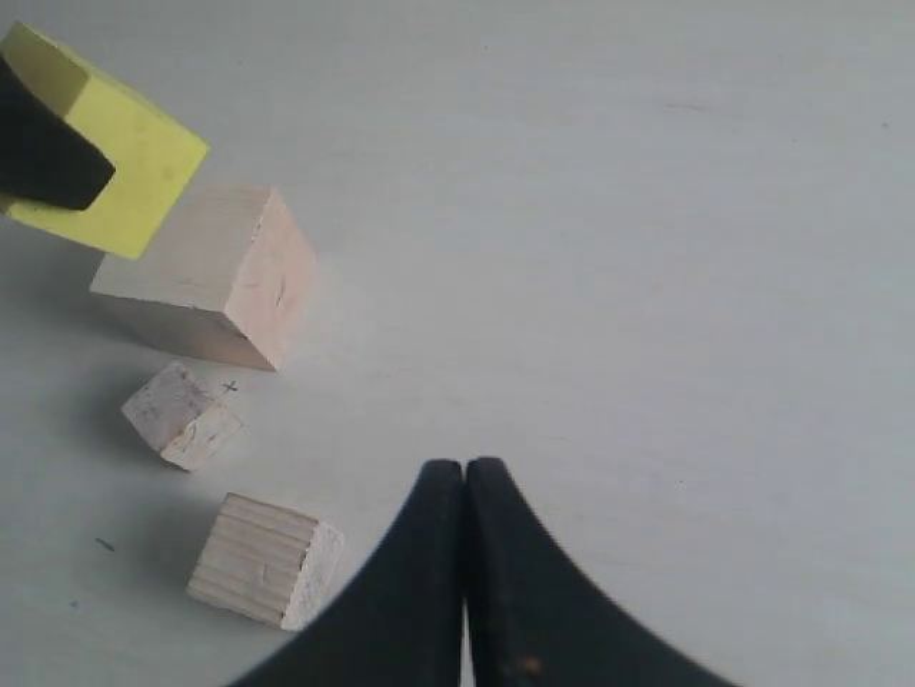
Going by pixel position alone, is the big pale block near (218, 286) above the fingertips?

Yes.

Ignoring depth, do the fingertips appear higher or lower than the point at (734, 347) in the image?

The fingertips are lower in the image.

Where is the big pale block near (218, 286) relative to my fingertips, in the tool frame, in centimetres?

Move 12.0 cm left, 3.9 cm down and 24.5 cm forward.

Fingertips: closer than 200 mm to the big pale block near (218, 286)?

No

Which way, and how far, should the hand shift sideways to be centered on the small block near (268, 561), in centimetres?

Just about 8.7 cm left.

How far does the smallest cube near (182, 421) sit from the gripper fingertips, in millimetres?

Around 296 mm, I'd say.

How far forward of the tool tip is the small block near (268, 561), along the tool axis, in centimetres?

About 17.0 cm, forward only.

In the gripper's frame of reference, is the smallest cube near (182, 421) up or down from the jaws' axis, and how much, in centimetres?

The TCP, moving up or down in the gripper's frame to center on the smallest cube near (182, 421), needs to go 11.0 cm down.

